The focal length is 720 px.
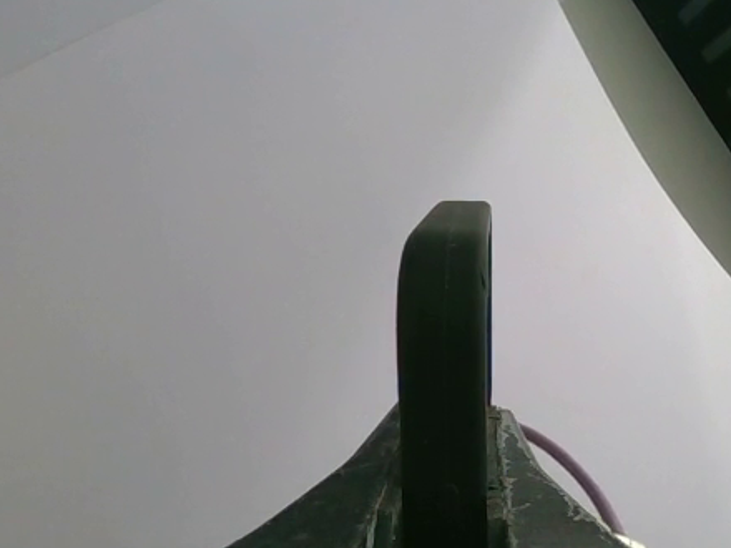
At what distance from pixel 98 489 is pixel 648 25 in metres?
2.431

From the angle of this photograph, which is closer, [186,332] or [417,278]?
[417,278]

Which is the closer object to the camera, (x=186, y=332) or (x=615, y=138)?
(x=186, y=332)

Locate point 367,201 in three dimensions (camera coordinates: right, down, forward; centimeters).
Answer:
(0.6, -8.3, 84.6)

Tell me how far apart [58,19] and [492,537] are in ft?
2.780

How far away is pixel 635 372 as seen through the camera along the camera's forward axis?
81.8 centimetres

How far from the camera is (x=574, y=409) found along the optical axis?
0.805 metres

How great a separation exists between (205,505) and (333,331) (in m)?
0.223

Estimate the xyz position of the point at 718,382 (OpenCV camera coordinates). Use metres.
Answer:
(0.436, 0.134, 0.820)

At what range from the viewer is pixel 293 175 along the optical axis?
84.8 centimetres

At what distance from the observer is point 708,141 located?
2.402 metres

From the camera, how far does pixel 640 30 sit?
8.138ft

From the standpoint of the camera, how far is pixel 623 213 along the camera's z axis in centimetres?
86.2

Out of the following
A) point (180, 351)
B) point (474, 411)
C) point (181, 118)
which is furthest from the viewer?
point (181, 118)

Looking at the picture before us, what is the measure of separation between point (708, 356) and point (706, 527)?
20.6cm

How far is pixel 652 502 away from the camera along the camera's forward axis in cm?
78.3

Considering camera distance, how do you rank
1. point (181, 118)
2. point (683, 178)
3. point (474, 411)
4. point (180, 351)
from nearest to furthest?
point (474, 411)
point (180, 351)
point (181, 118)
point (683, 178)

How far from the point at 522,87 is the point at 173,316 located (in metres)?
0.494

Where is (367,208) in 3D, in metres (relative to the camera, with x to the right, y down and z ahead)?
(0.006, -0.075, 0.844)

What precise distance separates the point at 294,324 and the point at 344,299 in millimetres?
61

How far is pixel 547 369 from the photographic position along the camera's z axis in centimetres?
81.4

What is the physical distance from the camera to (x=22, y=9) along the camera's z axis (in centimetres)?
77.2
